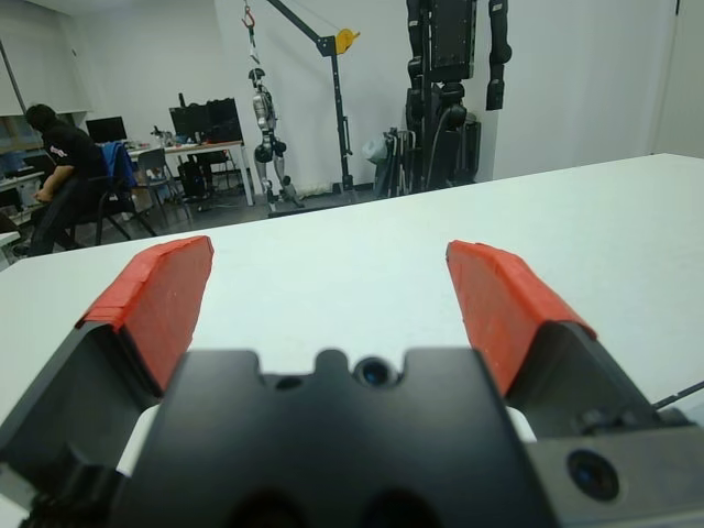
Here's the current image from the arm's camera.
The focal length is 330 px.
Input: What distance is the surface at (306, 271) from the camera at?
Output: ~0.43 metres
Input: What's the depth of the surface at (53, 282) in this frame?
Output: ~0.52 metres
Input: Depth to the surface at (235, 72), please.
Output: ~3.18 metres
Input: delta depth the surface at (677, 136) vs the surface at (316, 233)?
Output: ~2.05 metres
